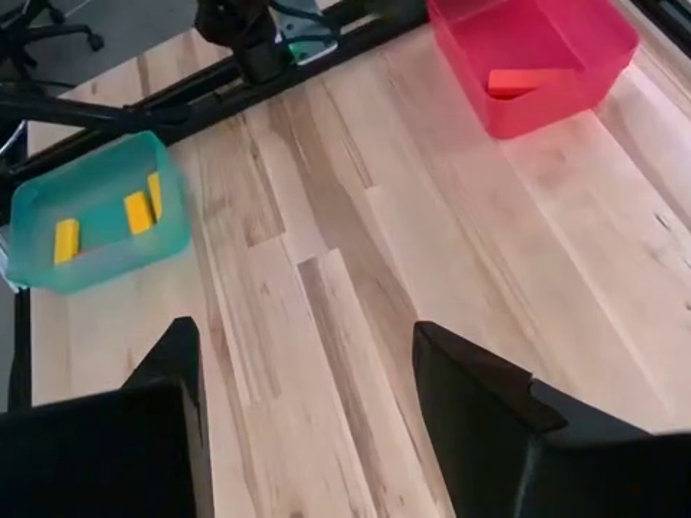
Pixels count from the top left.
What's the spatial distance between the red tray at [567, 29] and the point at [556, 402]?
20.2 in
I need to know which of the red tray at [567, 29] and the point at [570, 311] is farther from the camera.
the red tray at [567, 29]
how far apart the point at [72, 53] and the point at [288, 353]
91.2 in
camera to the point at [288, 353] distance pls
16.7 in
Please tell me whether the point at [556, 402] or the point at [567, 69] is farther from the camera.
the point at [567, 69]
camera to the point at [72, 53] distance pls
82.2 in
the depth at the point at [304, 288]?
17.5 in
